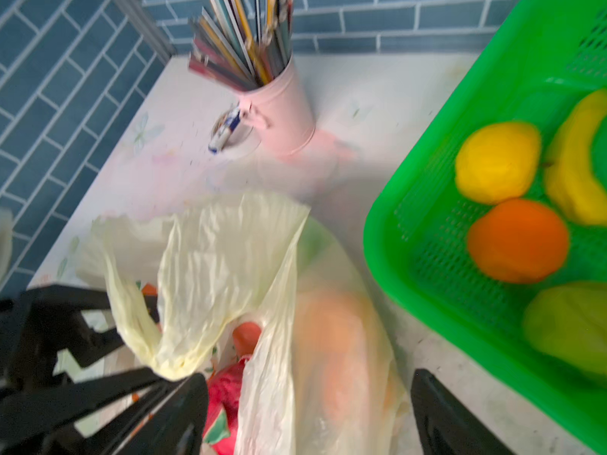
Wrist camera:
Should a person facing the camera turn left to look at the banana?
Yes

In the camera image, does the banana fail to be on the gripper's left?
Yes

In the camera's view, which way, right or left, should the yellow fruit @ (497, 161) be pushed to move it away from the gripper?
Right

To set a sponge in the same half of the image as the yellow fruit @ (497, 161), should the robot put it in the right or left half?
Right

